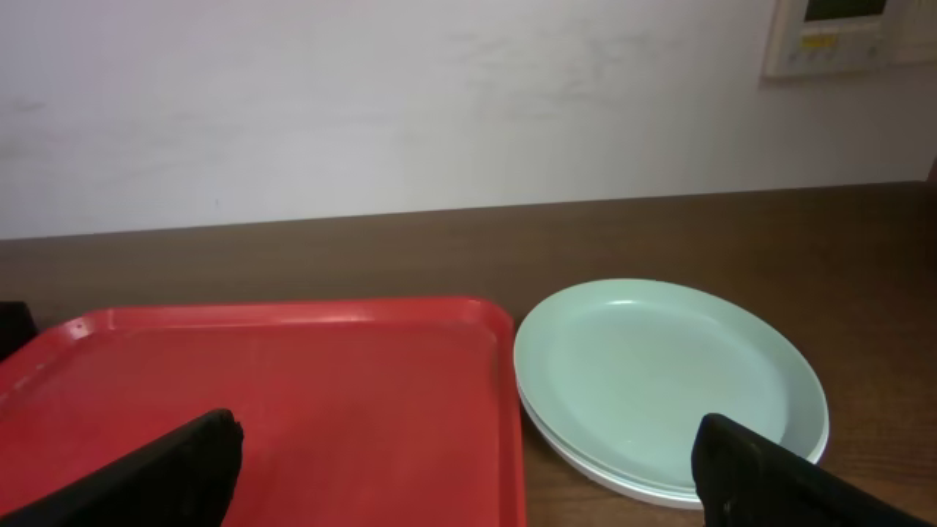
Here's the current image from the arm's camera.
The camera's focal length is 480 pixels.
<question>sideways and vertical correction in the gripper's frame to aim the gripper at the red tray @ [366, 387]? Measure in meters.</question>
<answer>The alignment correction needed for the red tray @ [366, 387] in gripper coordinates is 0.073 m to the left and 0.157 m down.</answer>
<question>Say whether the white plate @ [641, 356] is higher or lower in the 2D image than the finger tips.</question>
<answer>In the 2D image, the white plate @ [641, 356] appears higher than the finger tips.</answer>
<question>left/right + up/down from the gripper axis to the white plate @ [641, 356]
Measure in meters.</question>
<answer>The gripper should go 0.126 m to the right and 0.131 m down.</answer>
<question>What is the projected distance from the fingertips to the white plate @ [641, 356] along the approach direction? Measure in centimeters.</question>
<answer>21.0 cm along the approach axis.</answer>
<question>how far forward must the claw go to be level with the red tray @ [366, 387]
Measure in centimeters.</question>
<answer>Around 20.7 cm to go.</answer>
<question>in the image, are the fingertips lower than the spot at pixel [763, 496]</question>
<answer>No.</answer>
